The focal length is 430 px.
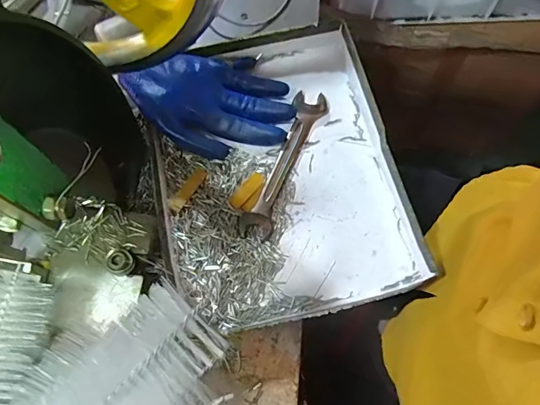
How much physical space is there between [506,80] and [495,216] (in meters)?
0.705

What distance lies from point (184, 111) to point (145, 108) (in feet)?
0.124

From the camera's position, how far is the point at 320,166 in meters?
0.452

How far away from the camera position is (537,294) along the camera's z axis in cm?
23.0

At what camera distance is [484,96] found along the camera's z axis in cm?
100.2

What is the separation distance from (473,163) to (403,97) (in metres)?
0.289

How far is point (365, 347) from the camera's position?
58.4cm

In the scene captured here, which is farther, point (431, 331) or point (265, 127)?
point (265, 127)

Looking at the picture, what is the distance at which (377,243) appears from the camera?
0.429 m

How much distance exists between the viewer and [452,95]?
1.018m

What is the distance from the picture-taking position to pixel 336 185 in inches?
17.53

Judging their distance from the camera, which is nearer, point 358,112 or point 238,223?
point 238,223

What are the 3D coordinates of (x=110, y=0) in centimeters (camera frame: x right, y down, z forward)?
(-11.9, -15.0, 31.6)

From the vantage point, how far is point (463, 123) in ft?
3.528

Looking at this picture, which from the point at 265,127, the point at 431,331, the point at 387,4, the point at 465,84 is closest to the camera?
the point at 431,331

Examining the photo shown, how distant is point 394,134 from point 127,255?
0.925 metres

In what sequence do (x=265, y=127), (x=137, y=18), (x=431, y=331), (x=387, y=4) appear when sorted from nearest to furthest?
(x=137, y=18) → (x=431, y=331) → (x=265, y=127) → (x=387, y=4)

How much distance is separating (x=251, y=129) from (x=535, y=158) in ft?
3.038

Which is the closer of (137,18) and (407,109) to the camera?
(137,18)

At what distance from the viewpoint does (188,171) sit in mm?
442

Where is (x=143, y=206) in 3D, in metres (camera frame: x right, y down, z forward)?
(-0.130, 0.004, 0.431)

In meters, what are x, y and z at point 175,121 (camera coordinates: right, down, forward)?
(-0.094, -0.081, 0.422)

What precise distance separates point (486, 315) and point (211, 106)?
310mm
